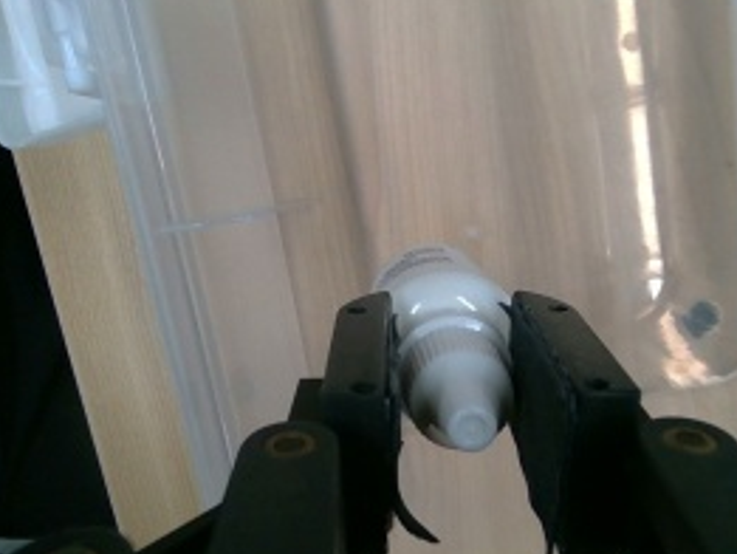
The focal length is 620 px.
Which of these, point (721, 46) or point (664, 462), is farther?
point (721, 46)

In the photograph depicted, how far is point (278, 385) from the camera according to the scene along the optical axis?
0.770 ft

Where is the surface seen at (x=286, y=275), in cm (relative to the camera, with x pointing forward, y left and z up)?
(22.7, 3.0, 0.0)

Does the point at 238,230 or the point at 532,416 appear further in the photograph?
the point at 238,230

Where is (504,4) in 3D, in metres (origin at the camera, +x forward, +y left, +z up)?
(0.207, -0.046, 0.092)

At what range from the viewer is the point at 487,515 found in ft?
0.79

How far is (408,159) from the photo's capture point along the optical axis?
0.715ft

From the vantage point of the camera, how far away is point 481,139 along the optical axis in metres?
0.21

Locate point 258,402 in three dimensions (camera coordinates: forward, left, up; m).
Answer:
(0.236, 0.042, -0.048)

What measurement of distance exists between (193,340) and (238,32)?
111 mm

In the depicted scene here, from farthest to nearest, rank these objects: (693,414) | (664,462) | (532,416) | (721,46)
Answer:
1. (693,414)
2. (721,46)
3. (532,416)
4. (664,462)

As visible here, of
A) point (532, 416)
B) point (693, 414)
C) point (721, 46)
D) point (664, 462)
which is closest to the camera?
point (664, 462)

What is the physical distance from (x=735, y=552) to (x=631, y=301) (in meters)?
0.18

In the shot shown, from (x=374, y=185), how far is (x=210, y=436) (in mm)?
116

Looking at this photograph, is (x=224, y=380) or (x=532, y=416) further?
(x=224, y=380)

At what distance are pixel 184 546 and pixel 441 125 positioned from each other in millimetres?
177

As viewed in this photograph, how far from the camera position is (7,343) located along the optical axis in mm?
277

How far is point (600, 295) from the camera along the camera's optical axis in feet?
0.73

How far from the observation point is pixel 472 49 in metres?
0.21

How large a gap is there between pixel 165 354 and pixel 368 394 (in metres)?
0.18

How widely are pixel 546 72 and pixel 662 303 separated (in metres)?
0.09

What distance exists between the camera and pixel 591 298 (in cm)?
22.3

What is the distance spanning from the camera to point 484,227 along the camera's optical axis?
0.22 m
